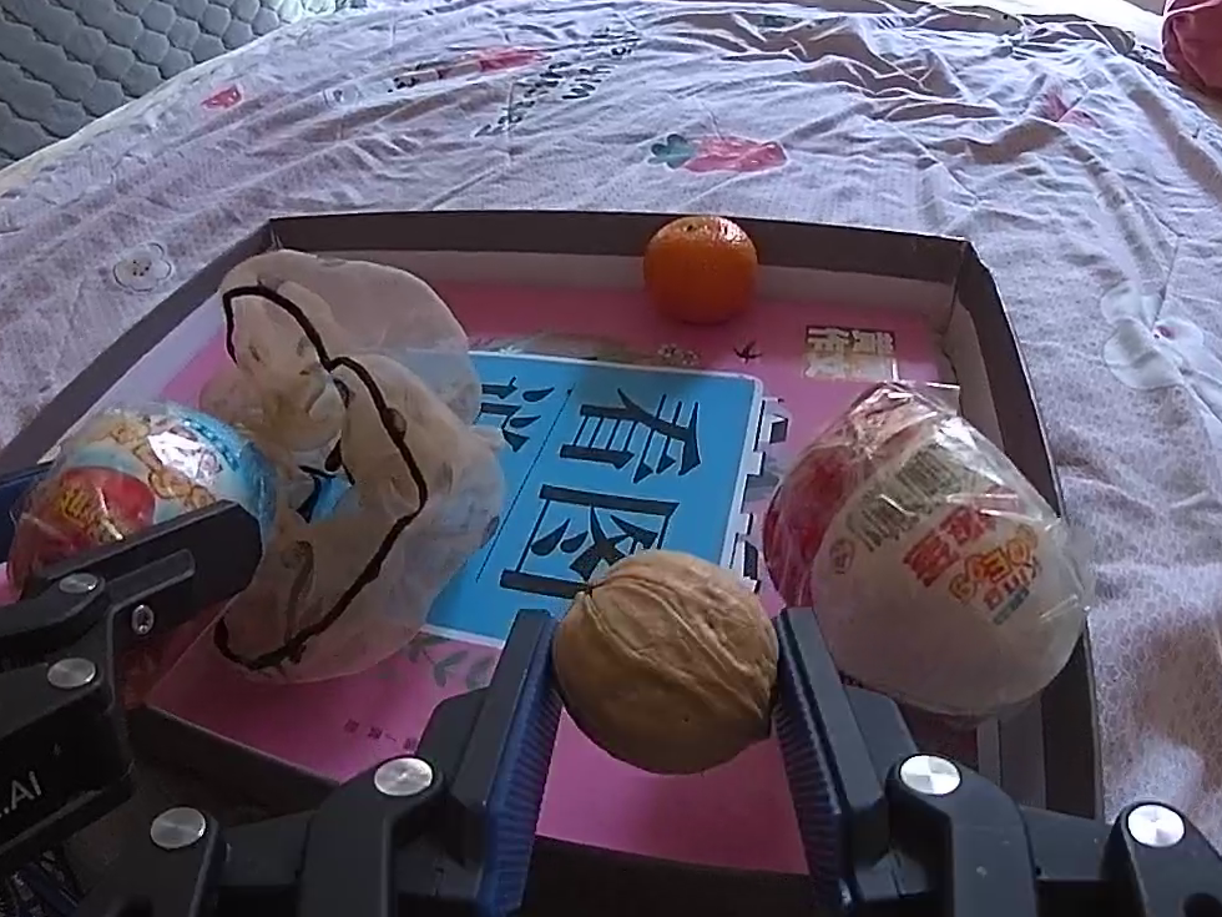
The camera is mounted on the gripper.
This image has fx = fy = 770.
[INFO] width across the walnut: 0.032 metres
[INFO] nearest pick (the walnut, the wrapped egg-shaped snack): The walnut
